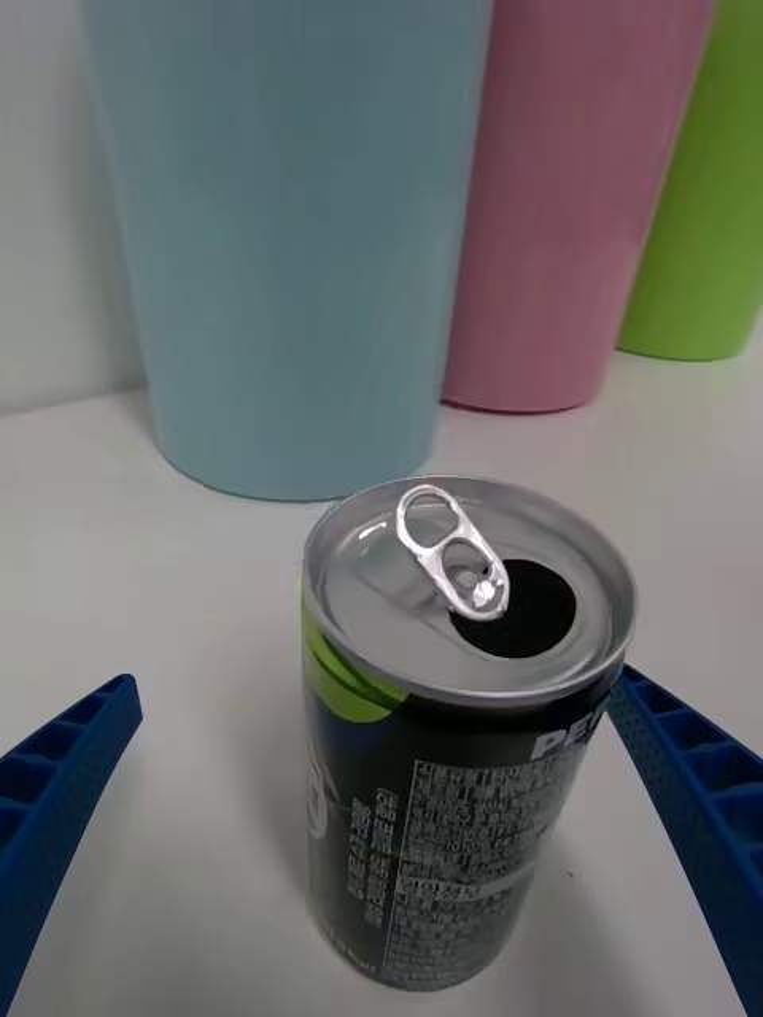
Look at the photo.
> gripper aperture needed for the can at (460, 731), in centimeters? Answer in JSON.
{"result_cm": 4.6}
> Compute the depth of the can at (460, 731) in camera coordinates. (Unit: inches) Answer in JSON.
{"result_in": 3.3}
